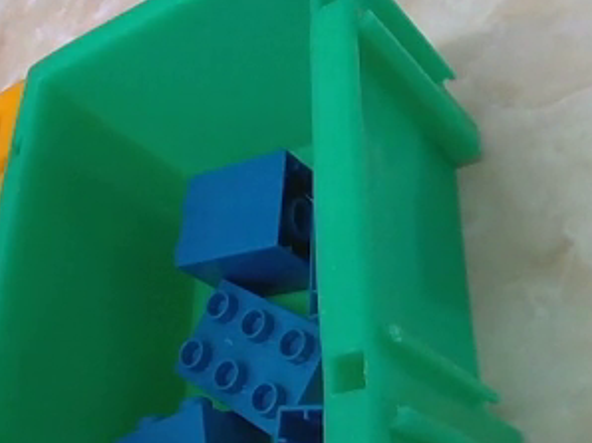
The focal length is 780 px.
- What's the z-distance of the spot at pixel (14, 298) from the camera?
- Looks like 0.211 m.
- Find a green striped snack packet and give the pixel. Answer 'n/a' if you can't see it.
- n/a
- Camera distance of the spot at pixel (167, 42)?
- Somewhere near 0.227 m.
